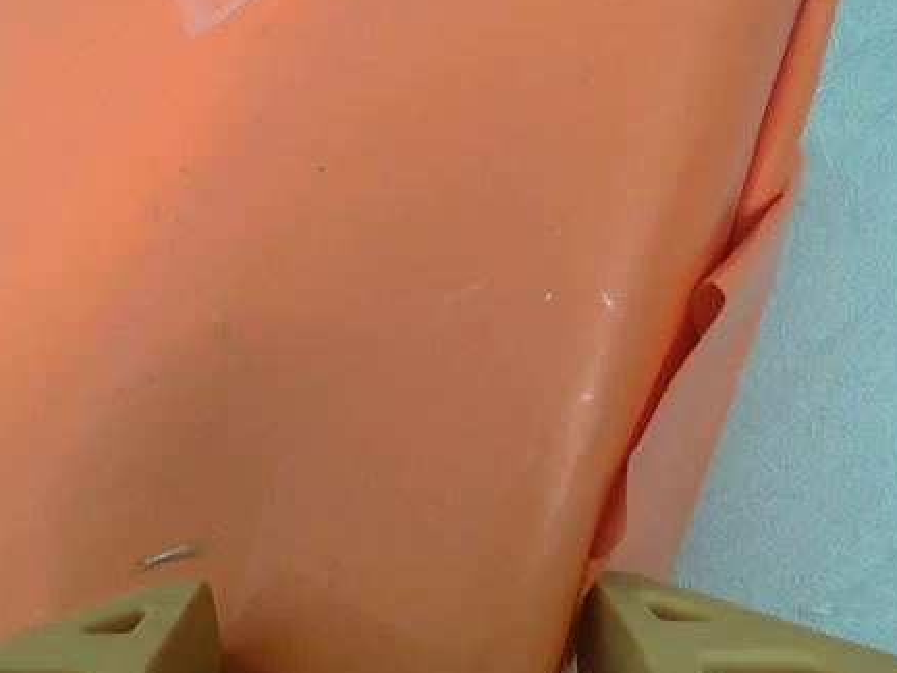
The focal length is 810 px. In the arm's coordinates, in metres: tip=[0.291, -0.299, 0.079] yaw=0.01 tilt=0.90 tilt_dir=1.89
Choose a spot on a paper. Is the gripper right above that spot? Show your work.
Paper: pixel (354, 239)
Spot straight below the gripper: (393, 612)
Offset right in the picture: about -0.001 m
Offset up in the picture: about 0.043 m
Picture right, in the arm's axes = (cos(yaw), sin(yaw)) = (cos(0.01), sin(0.01)) = (1.000, 0.010)
Picture up, in the arm's axes = (-sin(yaw), cos(yaw)) = (-0.010, 1.000)
Move = offset right * picture right + offset up * picture up = -0.001 * (1.000, 0.010) + 0.043 * (-0.010, 1.000) = (-0.001, 0.043) m
Goal = tip + move = (0.291, -0.299) + (-0.001, 0.043) = (0.290, -0.256) m
Distance to move = sqrt((-0.001)^2 + 0.043^2) = 0.043 m
Lined up (within 0.02 m)? 0.043 >= 0.02, so no
